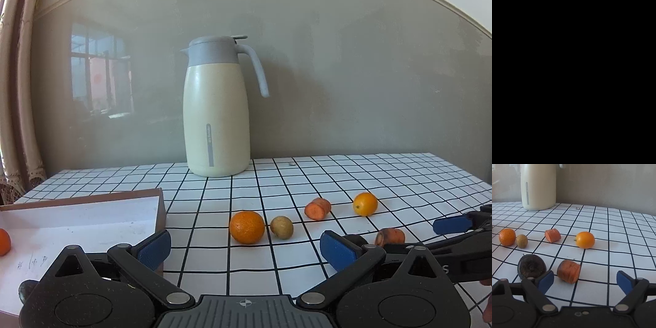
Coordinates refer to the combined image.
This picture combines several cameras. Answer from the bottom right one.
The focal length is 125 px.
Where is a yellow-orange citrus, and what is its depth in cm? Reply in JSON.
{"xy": [585, 240], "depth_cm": 22.6}
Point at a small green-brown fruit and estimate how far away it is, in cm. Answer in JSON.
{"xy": [522, 241], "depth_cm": 21.8}
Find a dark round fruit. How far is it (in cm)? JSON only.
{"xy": [531, 266], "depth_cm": 15.5}
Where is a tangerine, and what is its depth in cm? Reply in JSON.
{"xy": [507, 236], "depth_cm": 21.5}
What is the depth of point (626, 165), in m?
0.386
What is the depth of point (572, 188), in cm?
46.6
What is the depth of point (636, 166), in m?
0.379
